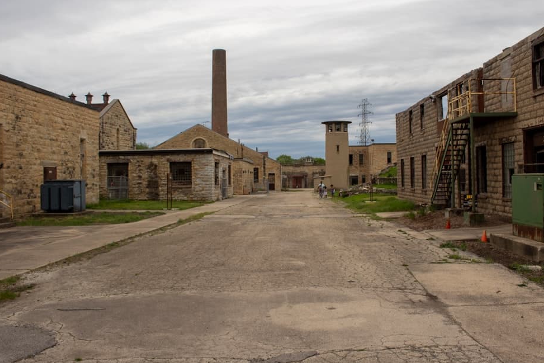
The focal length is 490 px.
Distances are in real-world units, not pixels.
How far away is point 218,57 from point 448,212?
5320 cm

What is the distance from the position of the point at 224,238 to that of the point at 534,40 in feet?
36.0

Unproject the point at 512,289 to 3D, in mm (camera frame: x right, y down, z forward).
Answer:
(3648, 1640, 7401)

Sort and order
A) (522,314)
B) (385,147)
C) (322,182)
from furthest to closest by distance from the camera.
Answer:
1. (385,147)
2. (322,182)
3. (522,314)

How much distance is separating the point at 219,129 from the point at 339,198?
27653 millimetres

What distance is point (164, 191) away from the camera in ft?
122

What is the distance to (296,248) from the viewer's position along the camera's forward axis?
40.2 feet

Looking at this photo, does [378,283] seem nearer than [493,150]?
Yes

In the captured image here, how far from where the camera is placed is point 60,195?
22.2m

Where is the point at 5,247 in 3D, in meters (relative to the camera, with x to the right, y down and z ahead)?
(-6.77, 1.68, 12.82)

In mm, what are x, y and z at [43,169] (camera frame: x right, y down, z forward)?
(-10660, -585, 23469)

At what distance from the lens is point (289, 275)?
888 centimetres

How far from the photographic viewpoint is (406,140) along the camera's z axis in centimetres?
2920

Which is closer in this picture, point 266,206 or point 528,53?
point 528,53

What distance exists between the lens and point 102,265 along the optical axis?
33.7 ft

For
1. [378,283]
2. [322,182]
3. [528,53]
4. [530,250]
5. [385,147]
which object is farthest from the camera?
[385,147]

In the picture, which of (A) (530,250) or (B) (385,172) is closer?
(A) (530,250)

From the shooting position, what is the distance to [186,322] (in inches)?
237

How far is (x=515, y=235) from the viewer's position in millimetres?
11023

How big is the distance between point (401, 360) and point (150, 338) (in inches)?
106

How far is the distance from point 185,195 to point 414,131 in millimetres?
18007

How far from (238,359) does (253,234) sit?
10730 millimetres

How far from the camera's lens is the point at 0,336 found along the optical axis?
5.63 meters
